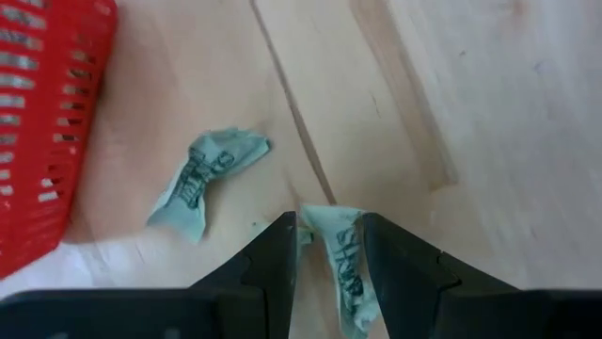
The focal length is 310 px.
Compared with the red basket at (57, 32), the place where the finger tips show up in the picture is lower.
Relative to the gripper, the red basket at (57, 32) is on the left.
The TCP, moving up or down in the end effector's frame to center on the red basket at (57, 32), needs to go 6.6 cm up.
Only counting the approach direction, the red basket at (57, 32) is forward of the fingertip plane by 2.4 cm.
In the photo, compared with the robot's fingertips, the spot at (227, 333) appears lower.
